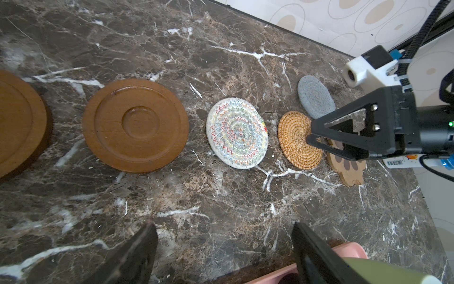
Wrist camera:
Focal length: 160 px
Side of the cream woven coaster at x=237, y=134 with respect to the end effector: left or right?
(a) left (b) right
b
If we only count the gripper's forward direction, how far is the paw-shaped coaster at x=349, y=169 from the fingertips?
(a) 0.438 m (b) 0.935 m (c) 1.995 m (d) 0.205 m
d
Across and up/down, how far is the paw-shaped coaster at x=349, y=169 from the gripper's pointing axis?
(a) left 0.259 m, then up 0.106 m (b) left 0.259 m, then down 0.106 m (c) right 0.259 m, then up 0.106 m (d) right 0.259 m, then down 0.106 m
d
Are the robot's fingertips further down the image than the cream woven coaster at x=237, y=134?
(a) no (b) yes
b
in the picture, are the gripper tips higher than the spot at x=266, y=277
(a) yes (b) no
a
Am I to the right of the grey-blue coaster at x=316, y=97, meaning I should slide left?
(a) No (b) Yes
a
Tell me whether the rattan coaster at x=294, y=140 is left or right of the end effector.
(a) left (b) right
b
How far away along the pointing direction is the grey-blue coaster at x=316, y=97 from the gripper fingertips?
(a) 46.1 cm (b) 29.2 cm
b
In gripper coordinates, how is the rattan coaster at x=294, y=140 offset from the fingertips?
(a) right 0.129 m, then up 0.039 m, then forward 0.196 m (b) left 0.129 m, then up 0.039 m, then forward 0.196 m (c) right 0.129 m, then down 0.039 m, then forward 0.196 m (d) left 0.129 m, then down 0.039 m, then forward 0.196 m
c
